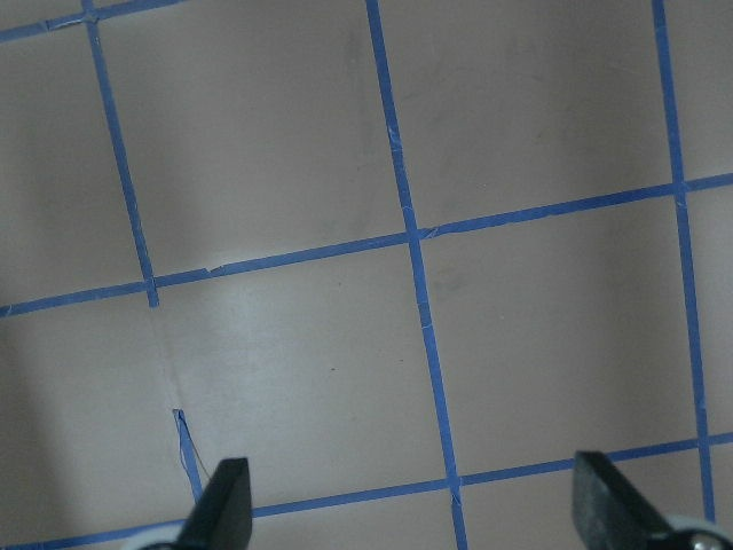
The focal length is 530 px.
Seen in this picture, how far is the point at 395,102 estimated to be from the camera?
46.4cm

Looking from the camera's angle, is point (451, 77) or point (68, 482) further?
point (68, 482)

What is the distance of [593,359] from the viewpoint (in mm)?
498

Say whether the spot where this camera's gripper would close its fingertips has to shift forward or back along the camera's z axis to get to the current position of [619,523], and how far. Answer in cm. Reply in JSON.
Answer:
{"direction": "back", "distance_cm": 4.2}

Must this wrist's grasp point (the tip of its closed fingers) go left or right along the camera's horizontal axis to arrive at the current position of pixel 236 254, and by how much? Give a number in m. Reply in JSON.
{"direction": "left", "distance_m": 0.133}

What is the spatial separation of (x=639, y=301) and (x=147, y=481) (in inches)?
19.81

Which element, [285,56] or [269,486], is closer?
[285,56]

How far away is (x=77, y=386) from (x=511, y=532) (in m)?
0.45

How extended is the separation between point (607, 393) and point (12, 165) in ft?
1.93

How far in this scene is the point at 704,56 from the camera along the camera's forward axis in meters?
0.45

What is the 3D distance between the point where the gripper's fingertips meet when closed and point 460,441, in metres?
0.38

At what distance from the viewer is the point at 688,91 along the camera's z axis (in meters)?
0.46

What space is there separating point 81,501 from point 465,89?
1.774 ft

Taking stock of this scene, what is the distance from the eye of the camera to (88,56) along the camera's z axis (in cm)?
46.2

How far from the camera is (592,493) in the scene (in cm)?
13.3

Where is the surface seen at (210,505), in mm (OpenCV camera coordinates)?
(-35, 52, 120)

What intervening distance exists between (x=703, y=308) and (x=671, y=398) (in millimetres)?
89

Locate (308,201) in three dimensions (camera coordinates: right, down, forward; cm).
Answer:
(-5.3, -6.8, 48.0)

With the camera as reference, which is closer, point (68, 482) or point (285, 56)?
point (285, 56)

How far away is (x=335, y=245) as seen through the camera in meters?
0.49

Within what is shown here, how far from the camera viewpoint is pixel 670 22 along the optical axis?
0.45 meters

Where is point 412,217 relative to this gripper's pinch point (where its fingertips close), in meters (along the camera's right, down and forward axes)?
(0.029, -0.112, 0.320)

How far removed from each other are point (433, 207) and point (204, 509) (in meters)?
0.39

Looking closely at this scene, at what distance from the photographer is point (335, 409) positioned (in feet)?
1.68

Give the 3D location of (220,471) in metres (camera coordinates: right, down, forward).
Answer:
(-0.038, 0.050, 0.138)
